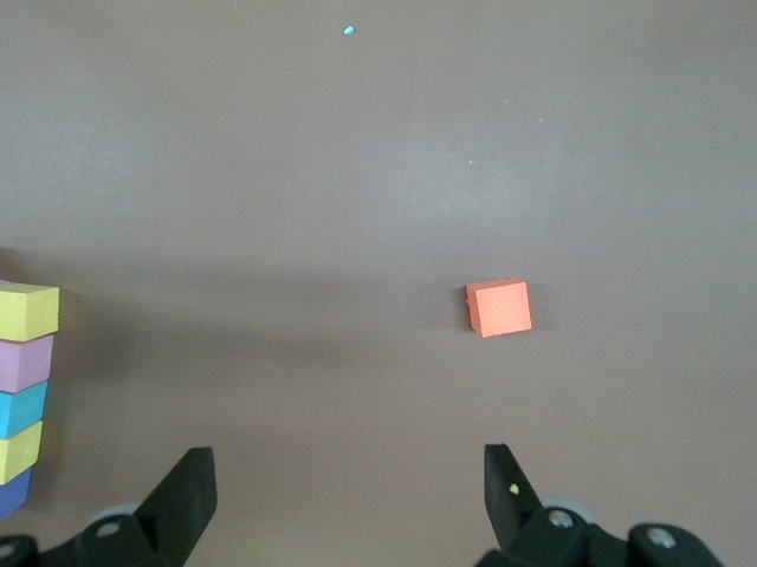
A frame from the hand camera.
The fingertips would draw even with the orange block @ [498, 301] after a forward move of 0.384 m.
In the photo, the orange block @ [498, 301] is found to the right of the gripper.
